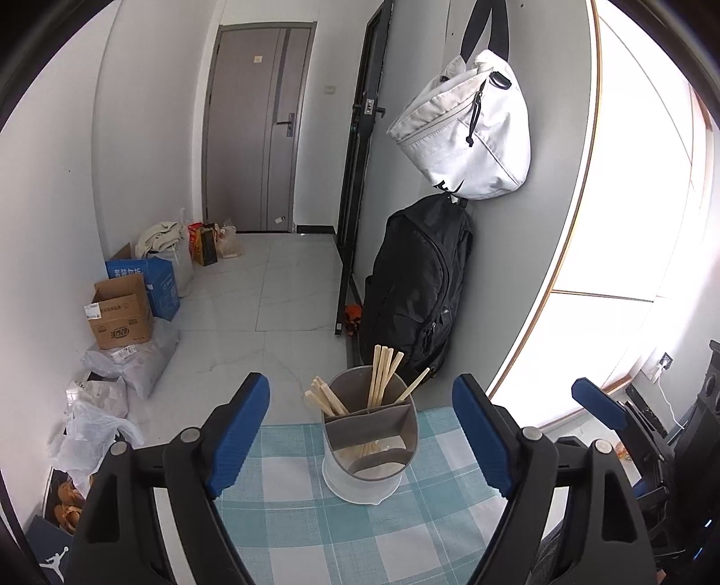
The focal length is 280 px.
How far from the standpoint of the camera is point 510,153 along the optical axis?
0.333 m

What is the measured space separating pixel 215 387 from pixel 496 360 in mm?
957

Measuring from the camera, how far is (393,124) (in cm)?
37.6

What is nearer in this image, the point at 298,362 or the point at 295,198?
the point at 298,362

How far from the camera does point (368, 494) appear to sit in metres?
0.298

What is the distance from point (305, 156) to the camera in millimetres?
2101

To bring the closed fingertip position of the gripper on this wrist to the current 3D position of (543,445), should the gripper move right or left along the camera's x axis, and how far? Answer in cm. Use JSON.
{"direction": "right", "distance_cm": 5.7}

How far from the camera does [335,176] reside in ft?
7.331

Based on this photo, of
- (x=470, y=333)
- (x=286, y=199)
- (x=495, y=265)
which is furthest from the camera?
(x=286, y=199)

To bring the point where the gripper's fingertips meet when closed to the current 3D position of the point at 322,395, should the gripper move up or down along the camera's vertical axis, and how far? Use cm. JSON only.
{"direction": "down", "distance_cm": 5.8}

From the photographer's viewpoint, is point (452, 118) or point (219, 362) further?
point (219, 362)

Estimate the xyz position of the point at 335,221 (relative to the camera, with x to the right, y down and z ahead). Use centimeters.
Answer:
(-22.4, -79.3, 248.6)

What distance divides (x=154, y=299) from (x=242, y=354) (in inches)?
19.73

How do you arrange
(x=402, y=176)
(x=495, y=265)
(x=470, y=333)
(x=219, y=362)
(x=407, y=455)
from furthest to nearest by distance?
(x=219, y=362)
(x=402, y=176)
(x=470, y=333)
(x=495, y=265)
(x=407, y=455)

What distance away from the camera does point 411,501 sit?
329 millimetres

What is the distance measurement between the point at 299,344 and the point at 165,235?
88.4 centimetres

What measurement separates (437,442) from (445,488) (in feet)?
0.294

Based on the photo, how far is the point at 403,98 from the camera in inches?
33.16

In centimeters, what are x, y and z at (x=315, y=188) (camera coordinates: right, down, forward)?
(-38.6, -105.3, 228.1)

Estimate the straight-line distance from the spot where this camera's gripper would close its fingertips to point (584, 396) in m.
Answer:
0.168

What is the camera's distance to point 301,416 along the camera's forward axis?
0.912 metres

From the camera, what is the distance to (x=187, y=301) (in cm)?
135.1

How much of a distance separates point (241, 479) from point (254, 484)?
21 millimetres

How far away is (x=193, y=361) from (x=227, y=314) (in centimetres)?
35.7

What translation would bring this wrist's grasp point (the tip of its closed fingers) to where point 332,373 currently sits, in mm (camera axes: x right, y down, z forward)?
(-107, 234, 972)

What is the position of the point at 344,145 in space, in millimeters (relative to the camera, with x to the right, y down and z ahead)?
(-129, -1381, 2076)
